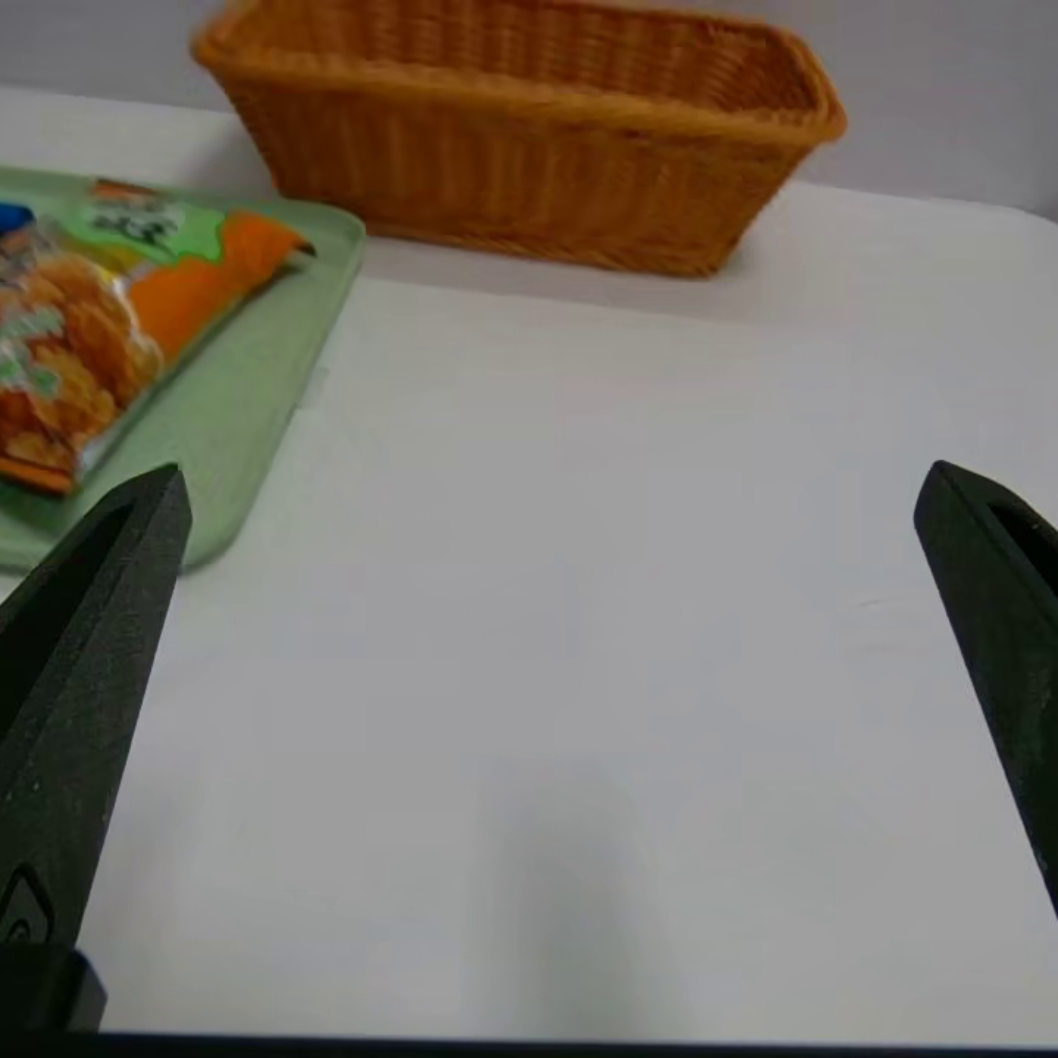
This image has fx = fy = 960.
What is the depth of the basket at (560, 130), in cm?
41.7
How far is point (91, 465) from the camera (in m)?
0.306
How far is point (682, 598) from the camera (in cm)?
29.9
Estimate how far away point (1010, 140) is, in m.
0.567
